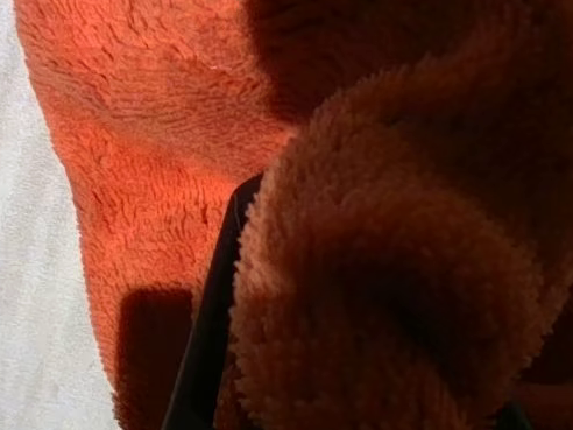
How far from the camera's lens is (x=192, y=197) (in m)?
0.131

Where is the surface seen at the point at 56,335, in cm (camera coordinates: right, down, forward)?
(-5.1, 2.7, 16.4)

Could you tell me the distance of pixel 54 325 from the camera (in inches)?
6.45

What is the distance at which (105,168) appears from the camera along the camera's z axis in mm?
135

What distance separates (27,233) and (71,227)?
0.034ft

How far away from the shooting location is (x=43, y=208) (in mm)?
157

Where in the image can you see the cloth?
(410, 302)

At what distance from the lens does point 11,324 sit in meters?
0.166

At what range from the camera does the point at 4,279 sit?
0.535ft

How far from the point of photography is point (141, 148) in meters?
0.132

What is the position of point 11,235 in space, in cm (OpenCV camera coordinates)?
(-6.0, 0.5, 16.0)

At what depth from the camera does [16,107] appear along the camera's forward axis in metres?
0.152
